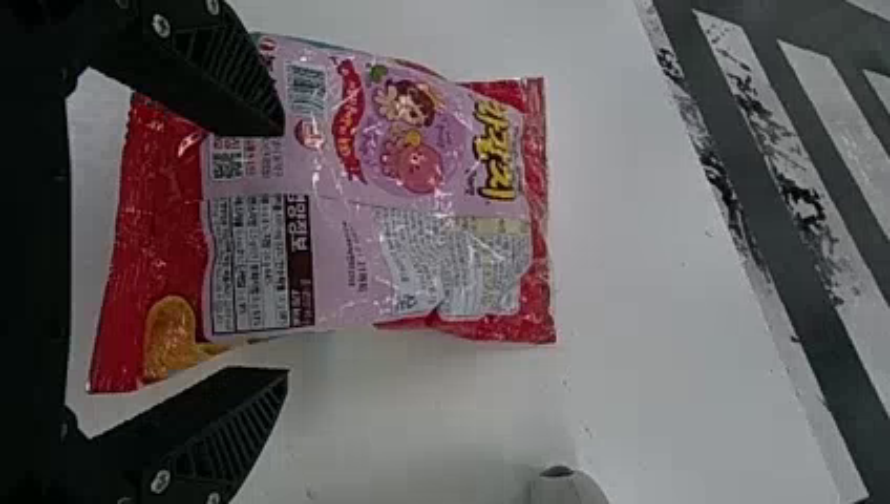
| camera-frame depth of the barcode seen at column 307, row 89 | 20.7 centimetres |
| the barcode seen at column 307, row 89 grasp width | 1.7 centimetres |
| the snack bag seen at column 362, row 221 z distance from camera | 20.7 centimetres |
